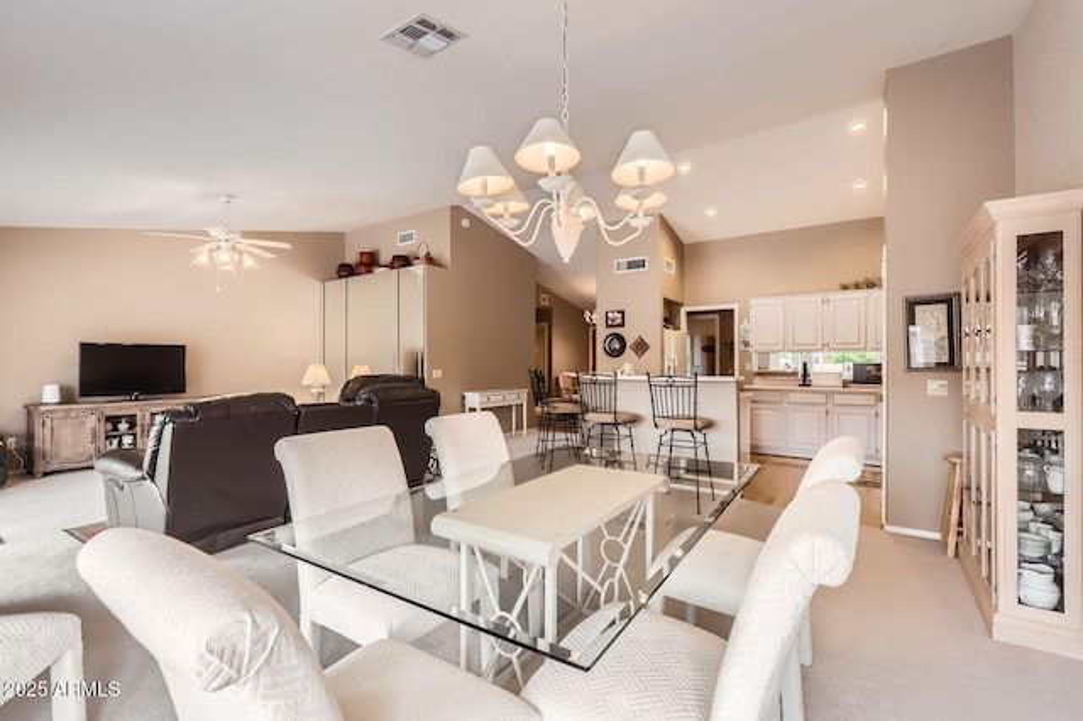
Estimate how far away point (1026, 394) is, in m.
2.307
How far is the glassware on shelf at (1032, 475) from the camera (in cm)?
231.8
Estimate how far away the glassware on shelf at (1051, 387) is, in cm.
227.1
